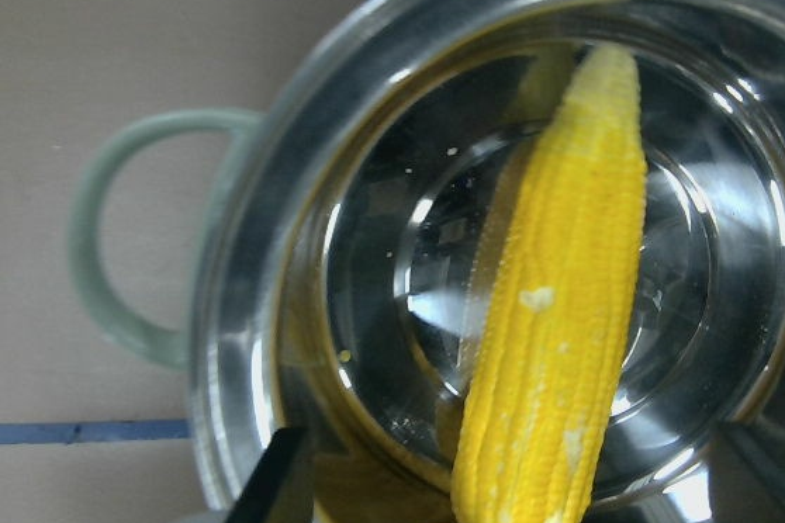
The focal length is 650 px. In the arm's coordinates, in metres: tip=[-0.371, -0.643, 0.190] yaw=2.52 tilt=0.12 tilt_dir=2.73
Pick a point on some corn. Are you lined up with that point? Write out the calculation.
Corn: pixel (536, 414)
Spot straight below the gripper: (450, 314)
Gap right in the image ≈ 0.021 m
Gap up in the image ≈ -0.018 m
Image right, in the arm's axes = (cos(yaw), sin(yaw)) = (cos(2.52), sin(2.52)) = (-0.813, 0.582)
Image up, in the arm's axes = (-sin(yaw), cos(yaw)) = (-0.582, -0.813)
Move = gap right * image right + gap up * image up = 0.021 * (-0.813, 0.582) + (-0.018) * (-0.582, -0.813) = (-0.007, 0.027) m
Target = tip + move = (-0.371, -0.643) + (-0.007, 0.027) = (-0.378, -0.616) m
Distance to move = sqrt((-0.007)^2 + 0.027^2) = 0.028 m
Lined up (within 0.02 m)? 0.028 >= 0.02, so no
